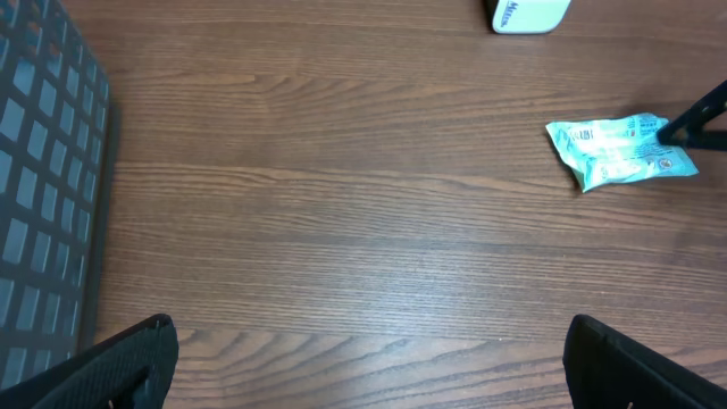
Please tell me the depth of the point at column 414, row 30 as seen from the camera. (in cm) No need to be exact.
approx. 47 cm

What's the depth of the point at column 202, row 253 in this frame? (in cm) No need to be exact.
approx. 34 cm

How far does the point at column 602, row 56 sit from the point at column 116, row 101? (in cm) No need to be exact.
approx. 59 cm

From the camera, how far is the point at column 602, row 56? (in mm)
approx. 466 mm

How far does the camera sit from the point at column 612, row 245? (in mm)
approx. 363 mm

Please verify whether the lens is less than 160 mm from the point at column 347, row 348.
nope

